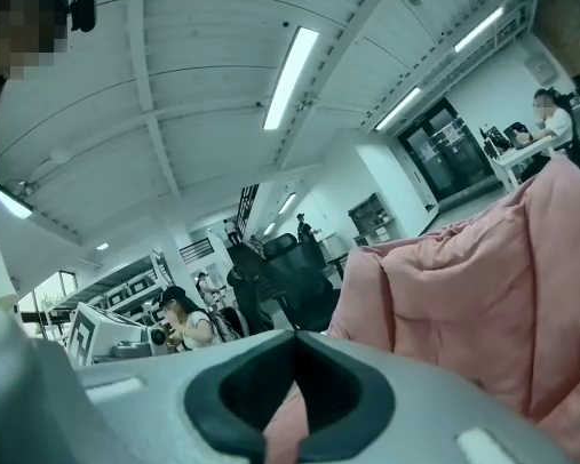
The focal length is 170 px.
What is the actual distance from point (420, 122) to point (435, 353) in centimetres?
591.5

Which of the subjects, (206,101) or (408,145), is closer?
(206,101)

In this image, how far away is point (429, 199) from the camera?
414.1 cm

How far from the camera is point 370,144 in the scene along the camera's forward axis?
3718mm

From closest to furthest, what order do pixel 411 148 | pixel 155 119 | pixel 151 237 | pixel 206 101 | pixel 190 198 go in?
pixel 155 119 < pixel 206 101 < pixel 151 237 < pixel 190 198 < pixel 411 148

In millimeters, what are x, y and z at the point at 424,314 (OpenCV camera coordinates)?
(324, 194, 319)

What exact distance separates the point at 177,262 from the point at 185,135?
1.854 metres

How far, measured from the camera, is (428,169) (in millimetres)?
4082

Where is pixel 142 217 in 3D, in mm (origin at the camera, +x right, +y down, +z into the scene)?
(-2464, -284, 2405)

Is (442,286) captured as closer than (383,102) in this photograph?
Yes

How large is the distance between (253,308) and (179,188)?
2.623 metres

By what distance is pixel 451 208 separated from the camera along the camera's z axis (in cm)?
362.8

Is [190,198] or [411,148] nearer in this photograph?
[190,198]

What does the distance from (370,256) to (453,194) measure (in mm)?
5441

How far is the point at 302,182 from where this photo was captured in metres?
4.759

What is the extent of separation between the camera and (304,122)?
8.590ft

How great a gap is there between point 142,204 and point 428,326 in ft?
11.962

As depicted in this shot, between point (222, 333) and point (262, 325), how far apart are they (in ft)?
1.090

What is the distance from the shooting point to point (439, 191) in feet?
13.111

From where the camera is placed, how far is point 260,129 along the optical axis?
2597 millimetres

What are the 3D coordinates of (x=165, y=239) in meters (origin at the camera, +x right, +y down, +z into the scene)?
(-2.019, 0.088, 2.464)

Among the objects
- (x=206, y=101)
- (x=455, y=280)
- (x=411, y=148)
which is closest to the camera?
(x=455, y=280)

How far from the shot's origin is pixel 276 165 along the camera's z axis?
372.2 cm
